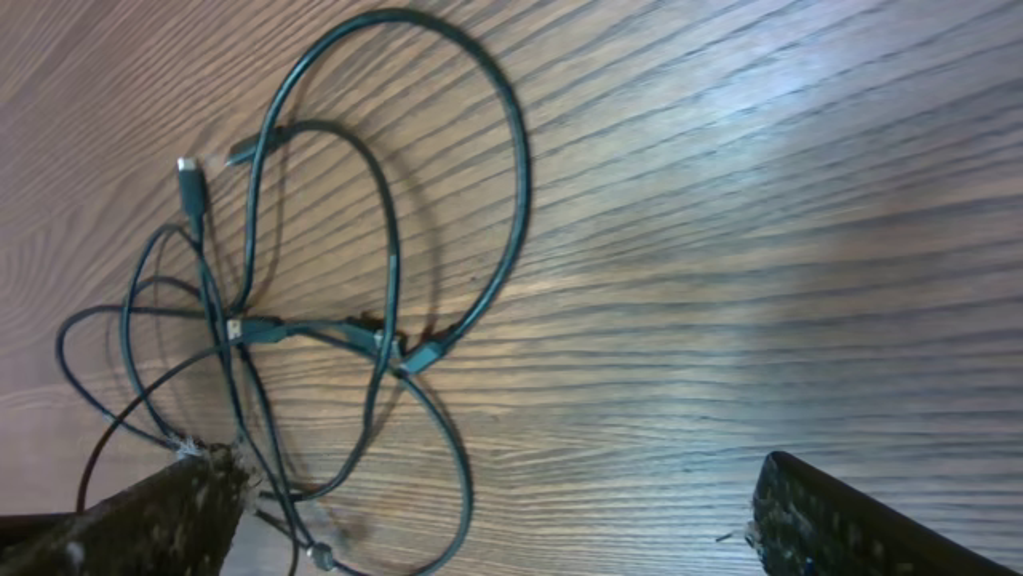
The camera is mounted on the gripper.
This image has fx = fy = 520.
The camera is 17.8 cm above the table.
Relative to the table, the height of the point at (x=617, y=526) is 0.0 cm.
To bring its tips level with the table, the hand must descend 10.6 cm.
